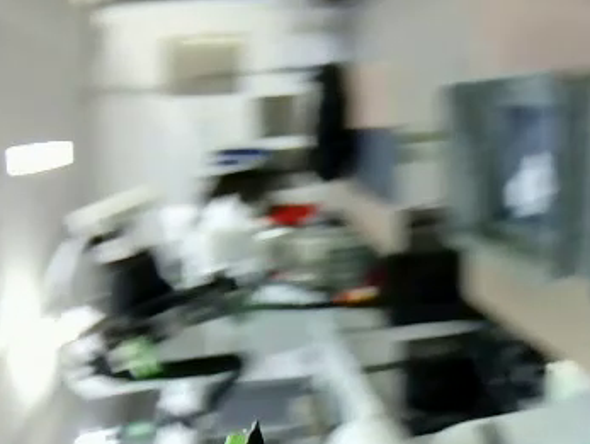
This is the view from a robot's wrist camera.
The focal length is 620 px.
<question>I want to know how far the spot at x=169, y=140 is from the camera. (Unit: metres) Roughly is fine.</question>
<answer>around 6.02 metres</answer>
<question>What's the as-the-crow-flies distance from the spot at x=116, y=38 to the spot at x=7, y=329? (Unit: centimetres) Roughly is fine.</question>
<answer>around 343 centimetres</answer>
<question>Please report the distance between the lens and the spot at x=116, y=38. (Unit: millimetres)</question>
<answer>around 5798 millimetres</answer>
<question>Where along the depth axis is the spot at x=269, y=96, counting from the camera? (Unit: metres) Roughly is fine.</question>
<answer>around 6.15 metres</answer>
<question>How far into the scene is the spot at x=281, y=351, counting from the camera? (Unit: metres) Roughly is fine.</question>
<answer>around 2.81 metres</answer>
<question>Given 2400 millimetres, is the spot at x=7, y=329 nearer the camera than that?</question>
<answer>no</answer>
